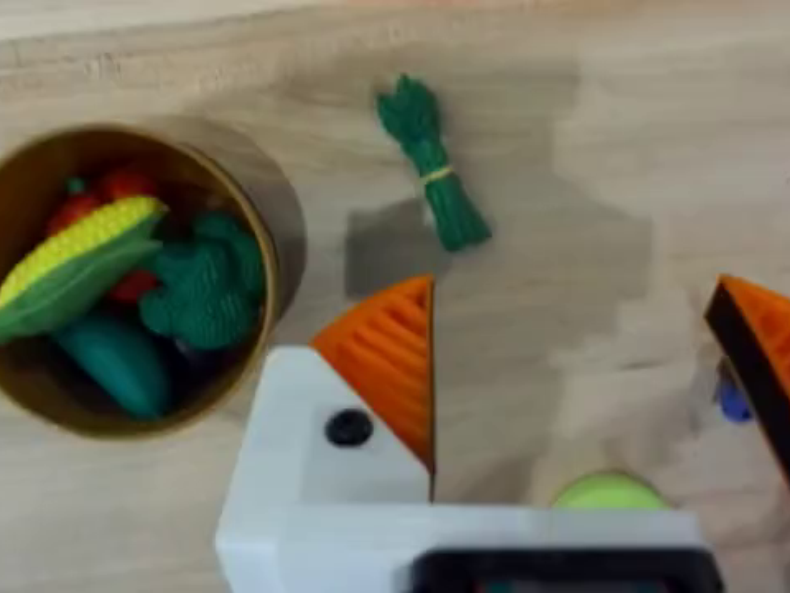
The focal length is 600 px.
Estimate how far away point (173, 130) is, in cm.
34.0
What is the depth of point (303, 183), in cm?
34.9
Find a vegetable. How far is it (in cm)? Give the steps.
Location: (435, 162)
Edge pixels: (396, 80), (464, 247)
Apparent size = sqrt((464 - 396)^2 + (247 - 80)^2) = 180 px
Physical size: about 9.8 cm
Distance = focal length * physical size / apparent size = 600 * 9.8 / 180 = 32.7 cm
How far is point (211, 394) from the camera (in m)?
0.289
